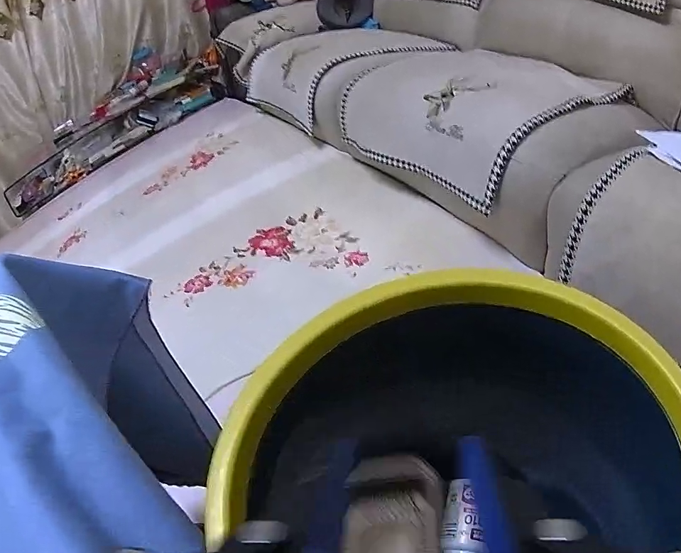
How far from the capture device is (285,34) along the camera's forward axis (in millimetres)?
1626

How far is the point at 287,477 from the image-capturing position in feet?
0.680

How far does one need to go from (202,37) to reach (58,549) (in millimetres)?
2684

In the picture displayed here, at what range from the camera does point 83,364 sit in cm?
28.2

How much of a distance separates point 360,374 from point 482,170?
67.9 cm

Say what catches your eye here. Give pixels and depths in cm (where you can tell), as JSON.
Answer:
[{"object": "sofa", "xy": [548, 110], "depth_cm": 76.8}, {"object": "brown tray", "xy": [389, 532]}, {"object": "tabletop", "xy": [29, 414], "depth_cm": 16.3}, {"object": "bin", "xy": [334, 331], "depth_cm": 22.4}, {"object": "mat", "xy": [235, 229], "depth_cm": 119.0}, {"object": "small white bottle", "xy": [461, 526]}]

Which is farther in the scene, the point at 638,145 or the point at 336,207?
the point at 336,207

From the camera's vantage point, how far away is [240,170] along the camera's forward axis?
1451mm

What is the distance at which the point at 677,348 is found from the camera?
1.718 ft

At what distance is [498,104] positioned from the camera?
814 millimetres

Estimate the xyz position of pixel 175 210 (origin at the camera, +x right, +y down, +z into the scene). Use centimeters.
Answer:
(-54.7, -22.9, 136.3)

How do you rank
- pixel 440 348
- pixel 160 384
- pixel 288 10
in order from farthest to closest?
pixel 288 10, pixel 160 384, pixel 440 348

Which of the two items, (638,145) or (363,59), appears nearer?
(638,145)

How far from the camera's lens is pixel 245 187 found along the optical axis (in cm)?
135.1

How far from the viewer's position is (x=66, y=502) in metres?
0.132

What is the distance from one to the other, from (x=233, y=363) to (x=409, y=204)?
580 millimetres

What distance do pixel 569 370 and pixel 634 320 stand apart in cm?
50.8

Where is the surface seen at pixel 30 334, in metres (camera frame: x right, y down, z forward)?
(-0.179, 0.024, 0.202)
